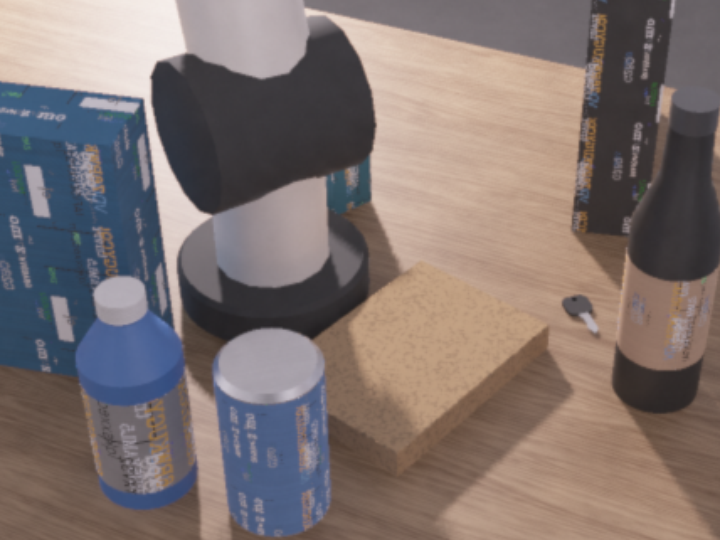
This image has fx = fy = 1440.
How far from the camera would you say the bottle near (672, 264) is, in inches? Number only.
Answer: 35.5
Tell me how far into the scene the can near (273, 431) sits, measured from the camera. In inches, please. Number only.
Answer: 32.9
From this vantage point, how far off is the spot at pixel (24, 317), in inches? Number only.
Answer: 39.2
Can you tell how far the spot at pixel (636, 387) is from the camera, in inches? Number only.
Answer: 38.2
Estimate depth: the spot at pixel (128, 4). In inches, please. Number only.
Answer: 57.6
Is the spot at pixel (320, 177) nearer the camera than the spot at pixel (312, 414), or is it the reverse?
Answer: spot at pixel (312, 414)
